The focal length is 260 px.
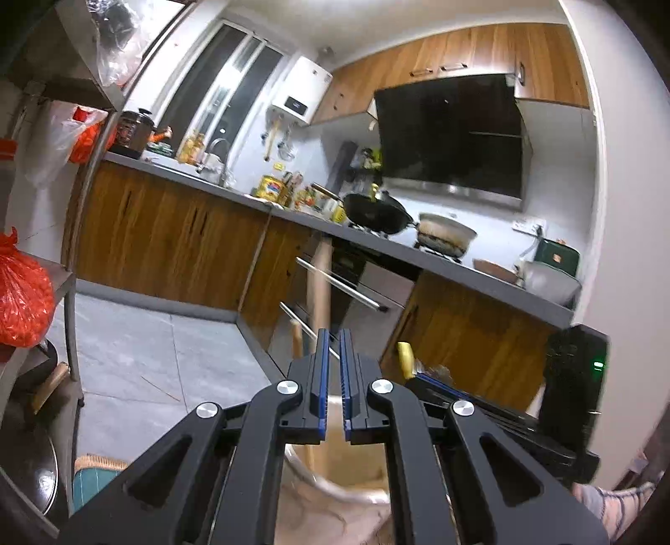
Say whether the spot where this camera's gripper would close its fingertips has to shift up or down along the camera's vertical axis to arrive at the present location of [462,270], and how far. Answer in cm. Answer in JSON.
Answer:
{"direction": "up", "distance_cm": 4.6}

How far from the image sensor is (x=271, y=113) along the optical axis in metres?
1.694

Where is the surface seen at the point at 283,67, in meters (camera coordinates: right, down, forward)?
(-0.417, -1.816, 1.680)

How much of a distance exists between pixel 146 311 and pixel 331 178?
159.1cm

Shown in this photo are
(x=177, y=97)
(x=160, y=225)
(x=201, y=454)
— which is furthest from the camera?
(x=177, y=97)

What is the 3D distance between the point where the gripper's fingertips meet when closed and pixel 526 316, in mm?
518

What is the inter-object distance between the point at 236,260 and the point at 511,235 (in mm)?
1450

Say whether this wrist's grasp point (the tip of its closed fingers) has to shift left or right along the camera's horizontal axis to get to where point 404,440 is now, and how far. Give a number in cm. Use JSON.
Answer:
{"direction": "right", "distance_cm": 1.9}

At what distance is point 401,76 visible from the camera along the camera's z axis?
3.622ft

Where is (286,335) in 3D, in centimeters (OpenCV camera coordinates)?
(-19.8, 26.2, 109.7)

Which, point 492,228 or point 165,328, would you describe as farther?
point 165,328

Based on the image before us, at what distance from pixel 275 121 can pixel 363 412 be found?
83.69 inches

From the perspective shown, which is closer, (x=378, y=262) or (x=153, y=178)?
(x=378, y=262)

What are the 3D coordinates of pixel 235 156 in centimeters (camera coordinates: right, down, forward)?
(-72.6, -90.5, 171.7)

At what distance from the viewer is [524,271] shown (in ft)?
1.876

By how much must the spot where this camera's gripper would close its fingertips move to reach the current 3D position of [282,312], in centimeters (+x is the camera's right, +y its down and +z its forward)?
(-22.1, 13.5, 102.3)

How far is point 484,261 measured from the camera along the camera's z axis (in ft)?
2.134

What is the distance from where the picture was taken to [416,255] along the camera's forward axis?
2.162 feet

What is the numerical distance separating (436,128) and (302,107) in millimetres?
1113

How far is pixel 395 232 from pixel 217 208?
937 millimetres

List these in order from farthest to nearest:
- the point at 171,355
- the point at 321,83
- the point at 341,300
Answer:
the point at 321,83 → the point at 171,355 → the point at 341,300

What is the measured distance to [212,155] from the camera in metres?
1.562

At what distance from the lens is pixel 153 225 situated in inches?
42.69

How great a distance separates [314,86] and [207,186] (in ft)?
4.076

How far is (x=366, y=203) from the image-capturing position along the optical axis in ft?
3.628

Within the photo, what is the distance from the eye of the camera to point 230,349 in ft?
4.154
